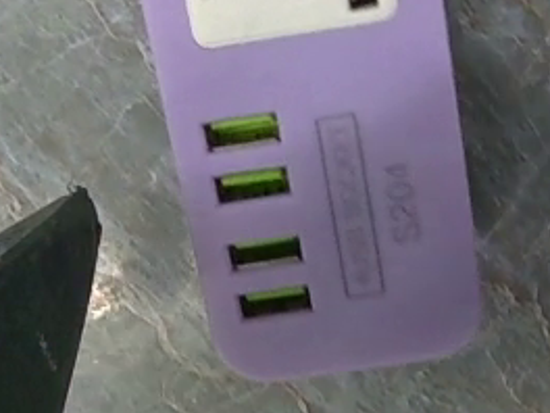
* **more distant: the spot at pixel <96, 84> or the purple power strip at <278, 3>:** spot at pixel <96, 84>
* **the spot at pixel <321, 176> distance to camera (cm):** 13.8
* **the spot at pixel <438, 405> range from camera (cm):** 18.3
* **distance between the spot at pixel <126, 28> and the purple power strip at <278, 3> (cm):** 4.8
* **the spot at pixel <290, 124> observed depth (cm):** 13.5
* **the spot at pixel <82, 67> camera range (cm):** 16.9
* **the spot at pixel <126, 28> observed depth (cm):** 16.6
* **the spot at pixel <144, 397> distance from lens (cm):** 18.8
